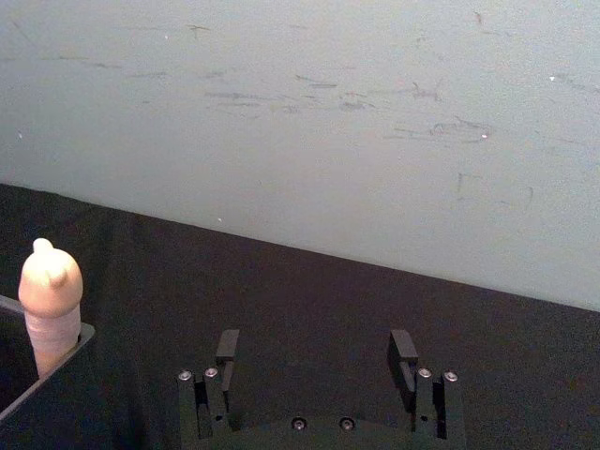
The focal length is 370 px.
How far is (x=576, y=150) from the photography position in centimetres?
30.9

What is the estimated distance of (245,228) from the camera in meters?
0.446

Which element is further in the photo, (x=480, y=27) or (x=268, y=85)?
(x=268, y=85)

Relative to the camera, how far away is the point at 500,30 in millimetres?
285

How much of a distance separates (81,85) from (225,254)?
25.5cm

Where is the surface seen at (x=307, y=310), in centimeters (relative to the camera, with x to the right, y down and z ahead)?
(0.8, 7.8, 33.8)

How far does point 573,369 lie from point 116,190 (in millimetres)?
517

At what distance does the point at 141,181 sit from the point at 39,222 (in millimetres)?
125

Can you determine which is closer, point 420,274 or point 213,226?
point 420,274

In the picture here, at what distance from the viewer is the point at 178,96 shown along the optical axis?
1.279 ft

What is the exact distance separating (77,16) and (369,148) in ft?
1.087

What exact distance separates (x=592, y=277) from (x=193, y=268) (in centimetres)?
39.6

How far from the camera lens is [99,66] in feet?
1.311

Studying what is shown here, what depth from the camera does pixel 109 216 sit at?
1.495ft

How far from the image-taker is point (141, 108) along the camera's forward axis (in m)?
0.409

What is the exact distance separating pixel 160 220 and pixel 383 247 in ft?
0.887

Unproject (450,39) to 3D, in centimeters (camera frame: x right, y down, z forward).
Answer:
(12.4, -15.1, 29.8)

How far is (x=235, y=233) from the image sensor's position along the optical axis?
1.489 feet

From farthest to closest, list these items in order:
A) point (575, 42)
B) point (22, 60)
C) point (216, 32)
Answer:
point (22, 60)
point (216, 32)
point (575, 42)

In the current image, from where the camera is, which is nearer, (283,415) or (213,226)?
(283,415)

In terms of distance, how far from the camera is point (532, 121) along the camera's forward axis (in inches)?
12.12

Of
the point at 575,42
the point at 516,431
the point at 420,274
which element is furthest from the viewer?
the point at 420,274

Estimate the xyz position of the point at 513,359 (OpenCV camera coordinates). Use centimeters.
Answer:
(17.7, 11.1, 30.1)
